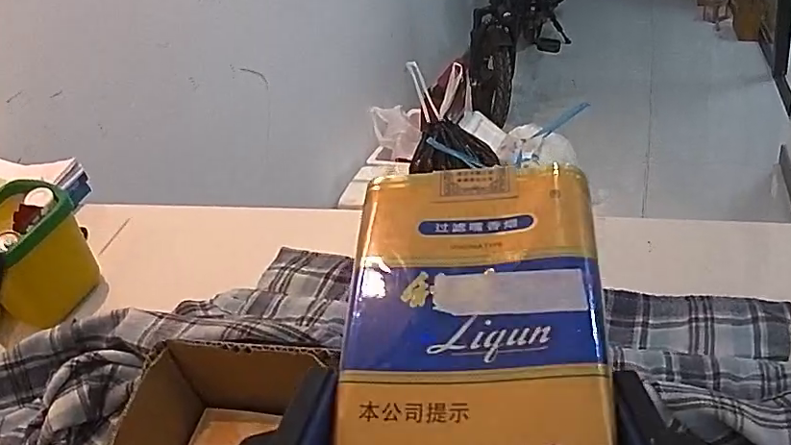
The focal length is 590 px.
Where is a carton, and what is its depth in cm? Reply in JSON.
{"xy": [475, 431], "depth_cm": 10.0}
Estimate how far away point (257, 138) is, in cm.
123.6
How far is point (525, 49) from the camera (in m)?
2.646
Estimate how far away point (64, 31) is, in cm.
72.0
